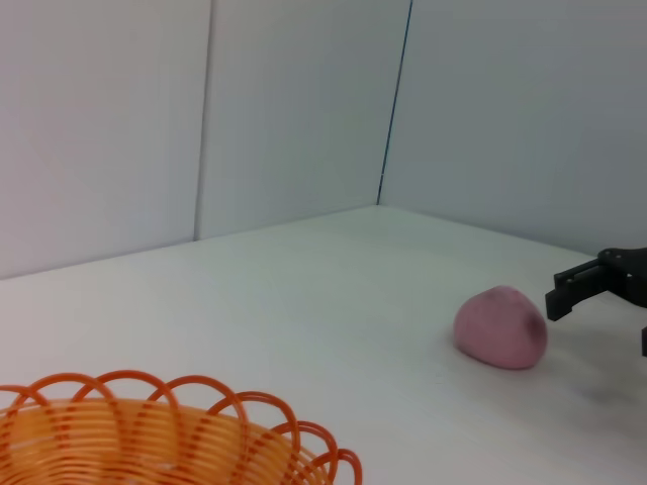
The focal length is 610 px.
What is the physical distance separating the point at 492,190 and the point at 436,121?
0.117m

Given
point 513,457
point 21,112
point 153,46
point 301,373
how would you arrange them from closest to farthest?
point 513,457 < point 301,373 < point 21,112 < point 153,46

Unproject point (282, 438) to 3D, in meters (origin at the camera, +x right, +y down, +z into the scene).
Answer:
(-0.015, 0.086, 0.276)

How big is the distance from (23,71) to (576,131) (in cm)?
59.0

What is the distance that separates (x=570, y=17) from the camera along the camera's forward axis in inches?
27.87

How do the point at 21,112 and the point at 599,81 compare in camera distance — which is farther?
the point at 599,81

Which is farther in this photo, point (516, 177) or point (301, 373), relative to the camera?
point (516, 177)

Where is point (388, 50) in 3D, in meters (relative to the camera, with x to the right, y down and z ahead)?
(0.090, -0.245, 0.775)

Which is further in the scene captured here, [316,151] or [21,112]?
[316,151]

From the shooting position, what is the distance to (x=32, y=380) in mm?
337

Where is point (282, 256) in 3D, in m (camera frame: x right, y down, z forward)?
(-0.033, 0.010, 0.602)

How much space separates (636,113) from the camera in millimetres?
695

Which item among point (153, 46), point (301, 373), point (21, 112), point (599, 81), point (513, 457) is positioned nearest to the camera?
point (513, 457)

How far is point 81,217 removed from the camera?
0.501 metres

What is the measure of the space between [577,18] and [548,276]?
30.0 centimetres

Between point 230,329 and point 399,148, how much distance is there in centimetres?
49.3

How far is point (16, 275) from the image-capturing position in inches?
18.67

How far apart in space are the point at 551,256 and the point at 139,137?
1.590 feet

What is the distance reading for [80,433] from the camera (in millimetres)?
278

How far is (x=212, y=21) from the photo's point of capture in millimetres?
542

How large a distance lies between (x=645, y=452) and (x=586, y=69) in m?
0.501

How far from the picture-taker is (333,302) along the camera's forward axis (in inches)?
19.67

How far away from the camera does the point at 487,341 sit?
0.413 meters
